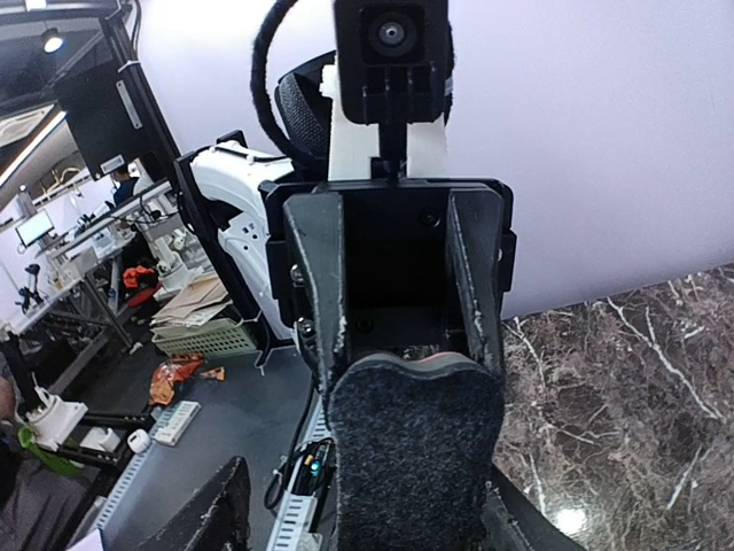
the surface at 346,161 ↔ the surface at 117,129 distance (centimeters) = 71
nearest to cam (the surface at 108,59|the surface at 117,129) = surface at 108,59
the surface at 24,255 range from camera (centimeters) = 241
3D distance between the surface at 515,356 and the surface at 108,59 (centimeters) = 84
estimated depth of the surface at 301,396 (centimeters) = 63
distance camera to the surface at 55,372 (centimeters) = 246
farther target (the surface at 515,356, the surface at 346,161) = surface at 515,356
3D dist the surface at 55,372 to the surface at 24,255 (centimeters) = 99
